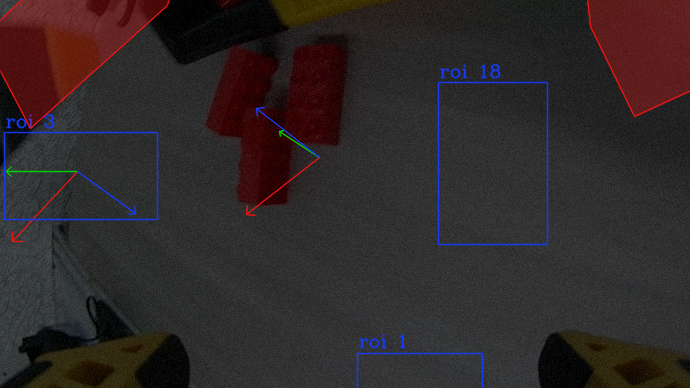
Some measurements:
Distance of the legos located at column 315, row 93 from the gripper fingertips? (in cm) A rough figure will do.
Around 19 cm.
